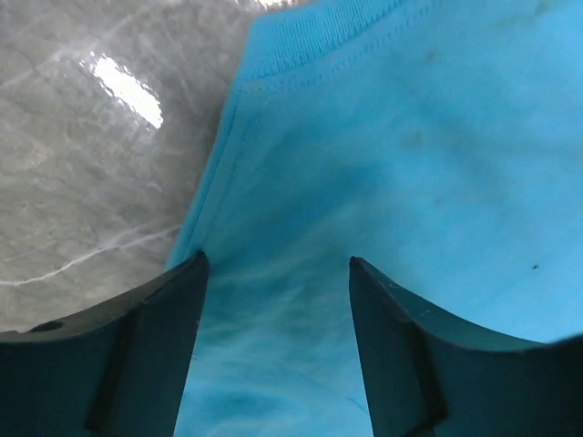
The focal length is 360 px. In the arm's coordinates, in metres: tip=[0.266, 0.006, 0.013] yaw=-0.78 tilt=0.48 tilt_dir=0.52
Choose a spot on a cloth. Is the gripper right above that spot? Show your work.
Cloth: pixel (404, 134)
Where the gripper would land: (275, 257)
Gap right in the picture ≈ 0.048 m
Gap up in the picture ≈ 0.052 m
Picture right, in the arm's axes = (cos(yaw), sin(yaw)) = (cos(-0.78), sin(-0.78)) = (0.711, -0.703)
Picture up, in the arm's axes = (-sin(yaw), cos(yaw)) = (0.703, 0.711)
Move = gap right × picture right + gap up × picture up = 0.048 × (0.711, -0.703) + 0.052 × (0.703, 0.711) = (0.071, 0.003) m
Goal = tip + move = (0.266, 0.006) + (0.071, 0.003) = (0.337, 0.009) m
Distance to move = √(0.071² + 0.003²) = 0.071 m
Lined up (within 0.02 m)? 0.071 ≥ 0.02, so no
